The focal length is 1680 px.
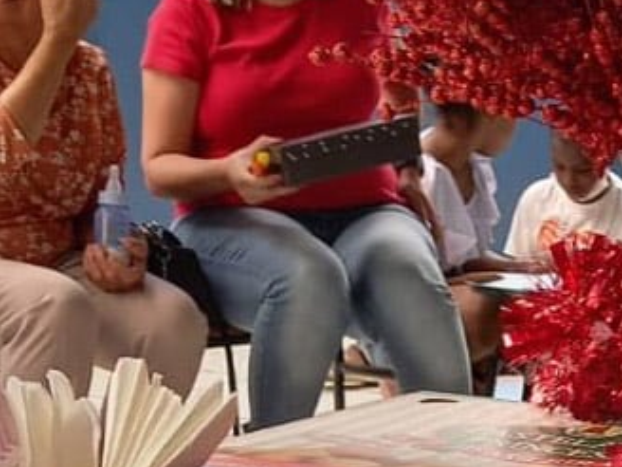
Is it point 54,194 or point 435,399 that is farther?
point 54,194

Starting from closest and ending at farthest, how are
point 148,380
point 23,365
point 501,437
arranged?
point 148,380, point 501,437, point 23,365

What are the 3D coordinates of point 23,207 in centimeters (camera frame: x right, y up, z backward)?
(-47, 4, -276)

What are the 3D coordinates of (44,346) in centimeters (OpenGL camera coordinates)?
(-41, -17, -255)

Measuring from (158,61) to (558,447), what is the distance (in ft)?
5.63

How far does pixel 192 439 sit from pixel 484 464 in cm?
25

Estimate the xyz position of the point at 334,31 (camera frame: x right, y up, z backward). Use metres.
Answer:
(0.04, 0.36, -3.02)

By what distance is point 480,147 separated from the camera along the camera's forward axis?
4176 millimetres

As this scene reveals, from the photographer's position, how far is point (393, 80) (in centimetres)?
143

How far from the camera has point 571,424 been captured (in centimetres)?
141

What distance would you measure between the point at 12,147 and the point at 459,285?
1.14 metres

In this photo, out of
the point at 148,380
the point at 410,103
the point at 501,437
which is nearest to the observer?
the point at 148,380

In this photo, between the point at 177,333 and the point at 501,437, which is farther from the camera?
the point at 177,333

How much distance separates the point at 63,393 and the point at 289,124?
1.88 meters

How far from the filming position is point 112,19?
6.26 m

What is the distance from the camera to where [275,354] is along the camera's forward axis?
9.14 ft

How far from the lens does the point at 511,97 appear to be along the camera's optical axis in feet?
4.51

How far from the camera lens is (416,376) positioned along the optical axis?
9.53 feet

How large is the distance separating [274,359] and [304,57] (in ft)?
1.77

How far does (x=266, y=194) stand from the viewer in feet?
8.84

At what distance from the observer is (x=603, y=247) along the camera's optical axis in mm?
1511

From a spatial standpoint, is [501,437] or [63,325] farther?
[63,325]

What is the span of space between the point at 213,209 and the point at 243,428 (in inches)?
17.2
